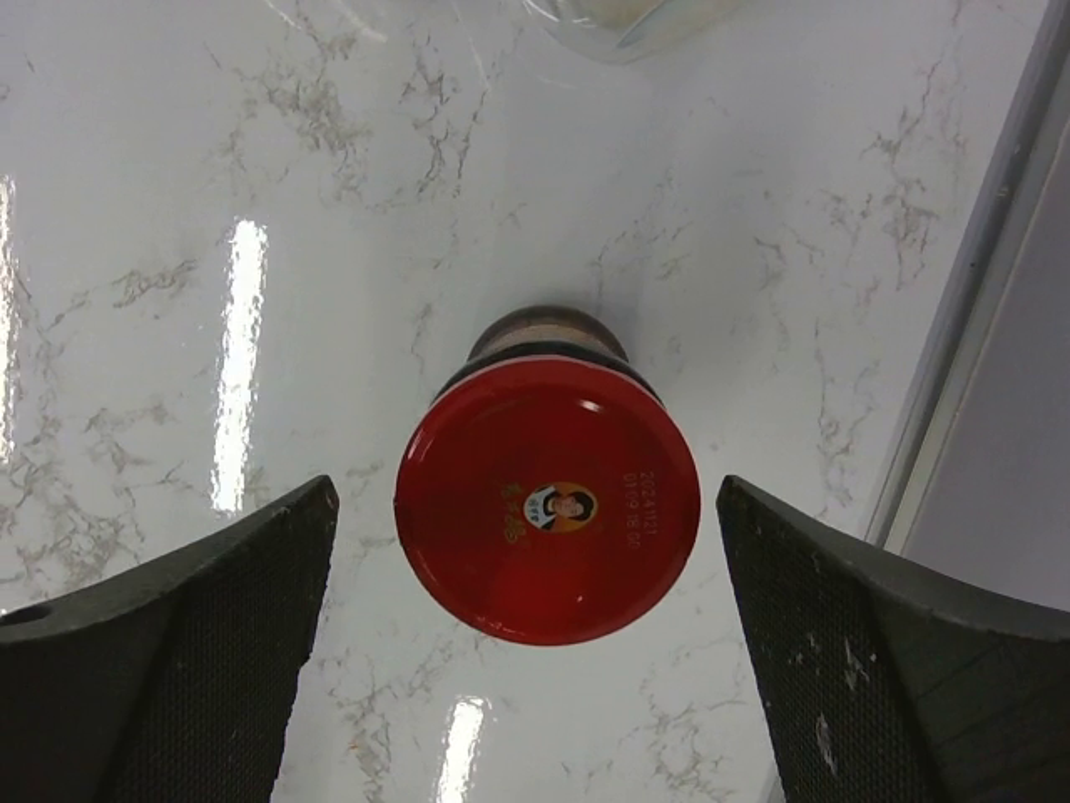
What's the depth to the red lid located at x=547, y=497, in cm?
13.9 cm
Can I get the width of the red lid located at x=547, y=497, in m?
0.064 m
